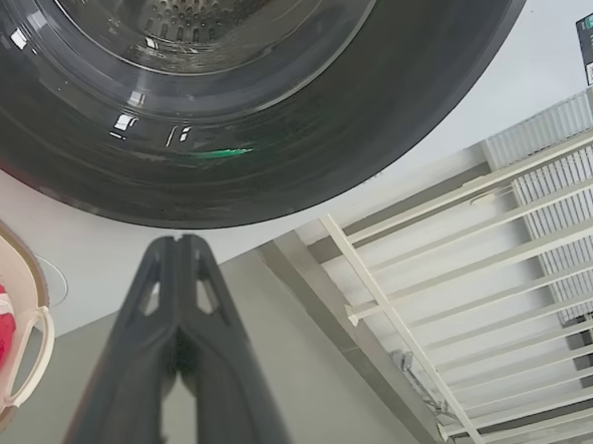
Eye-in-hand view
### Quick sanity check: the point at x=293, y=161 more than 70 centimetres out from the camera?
No.

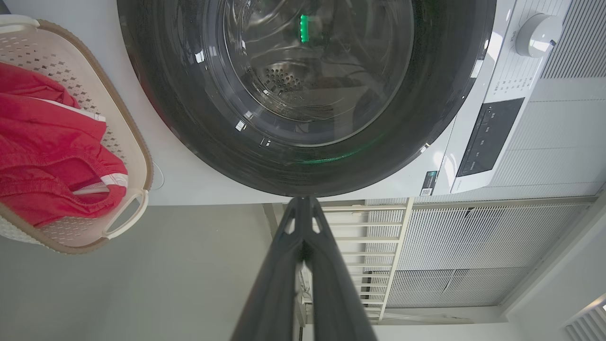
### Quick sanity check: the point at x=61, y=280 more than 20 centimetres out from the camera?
Yes.

